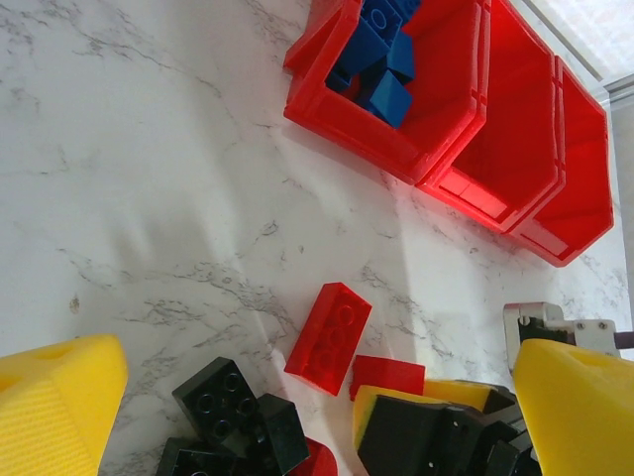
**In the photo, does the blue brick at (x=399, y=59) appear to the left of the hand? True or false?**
False.

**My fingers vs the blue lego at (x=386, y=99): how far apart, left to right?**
Roughly 4.8 centimetres right.

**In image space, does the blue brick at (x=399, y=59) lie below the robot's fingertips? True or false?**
False.

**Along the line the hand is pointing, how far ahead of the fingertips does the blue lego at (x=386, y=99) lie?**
I'd say 23.4 centimetres.

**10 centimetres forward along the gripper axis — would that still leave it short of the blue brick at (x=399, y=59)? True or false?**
True.

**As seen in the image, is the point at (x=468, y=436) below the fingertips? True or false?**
True.

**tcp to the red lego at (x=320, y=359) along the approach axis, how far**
Estimated 10.1 centimetres.

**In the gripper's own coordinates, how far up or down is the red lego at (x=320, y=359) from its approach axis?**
The up/down move of the end effector in its own frame that lines it up with the red lego at (x=320, y=359) is 10.9 centimetres down.

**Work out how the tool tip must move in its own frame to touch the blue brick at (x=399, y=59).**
Move 6.0 centimetres right, 4.4 centimetres up and 26.5 centimetres forward.

